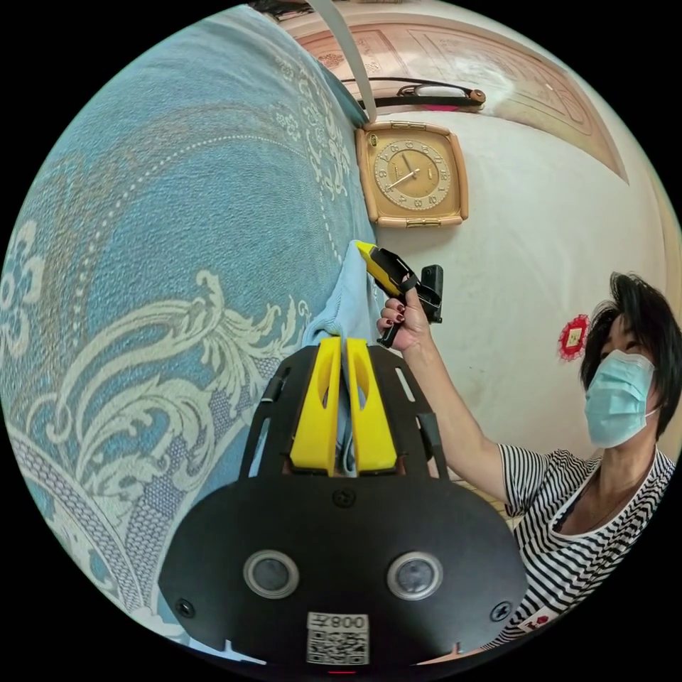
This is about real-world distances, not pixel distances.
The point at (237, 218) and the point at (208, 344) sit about 95 millimeters from each other.
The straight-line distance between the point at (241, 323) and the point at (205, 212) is 80 millimeters.
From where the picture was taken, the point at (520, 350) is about 927 millimeters away.
